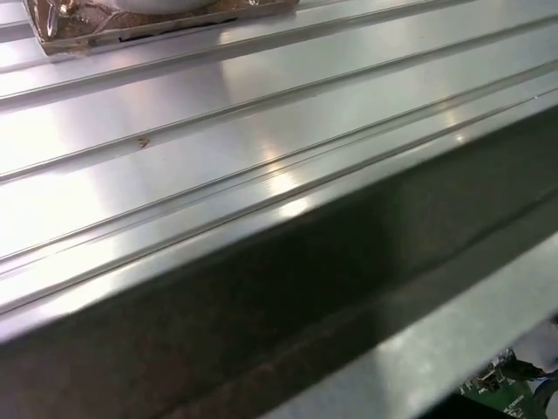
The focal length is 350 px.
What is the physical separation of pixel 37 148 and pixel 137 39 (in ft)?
0.28

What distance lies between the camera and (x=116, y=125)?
19.2 centimetres

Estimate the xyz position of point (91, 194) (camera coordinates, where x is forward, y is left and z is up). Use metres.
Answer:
(0.183, 0.099, 0.010)

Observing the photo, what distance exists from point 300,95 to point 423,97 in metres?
0.10

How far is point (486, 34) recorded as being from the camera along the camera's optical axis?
0.928ft

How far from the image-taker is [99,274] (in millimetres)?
179

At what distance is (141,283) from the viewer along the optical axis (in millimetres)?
183

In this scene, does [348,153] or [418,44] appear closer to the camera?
[348,153]

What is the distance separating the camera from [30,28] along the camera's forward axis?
0.19 m

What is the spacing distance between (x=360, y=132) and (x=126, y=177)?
150 millimetres

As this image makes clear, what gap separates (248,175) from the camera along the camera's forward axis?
0.683ft

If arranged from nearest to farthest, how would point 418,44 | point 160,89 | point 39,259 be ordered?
1. point 39,259
2. point 160,89
3. point 418,44

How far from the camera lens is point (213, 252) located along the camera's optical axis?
195 millimetres

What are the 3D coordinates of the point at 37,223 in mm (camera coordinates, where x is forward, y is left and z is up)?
(174, 122, -5)

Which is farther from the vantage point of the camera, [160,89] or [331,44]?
[331,44]

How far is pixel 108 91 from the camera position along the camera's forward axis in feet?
0.64

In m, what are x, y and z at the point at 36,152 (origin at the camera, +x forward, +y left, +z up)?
(0.179, 0.126, 0.032)

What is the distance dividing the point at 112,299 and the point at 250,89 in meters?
0.15

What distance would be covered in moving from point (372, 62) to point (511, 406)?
9.38 inches

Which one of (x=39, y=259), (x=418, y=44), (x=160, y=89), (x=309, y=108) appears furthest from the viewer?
(x=418, y=44)

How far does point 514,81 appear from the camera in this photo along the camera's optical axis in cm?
28.2

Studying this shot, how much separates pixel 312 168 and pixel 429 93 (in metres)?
0.12

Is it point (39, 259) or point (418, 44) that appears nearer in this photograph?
point (39, 259)
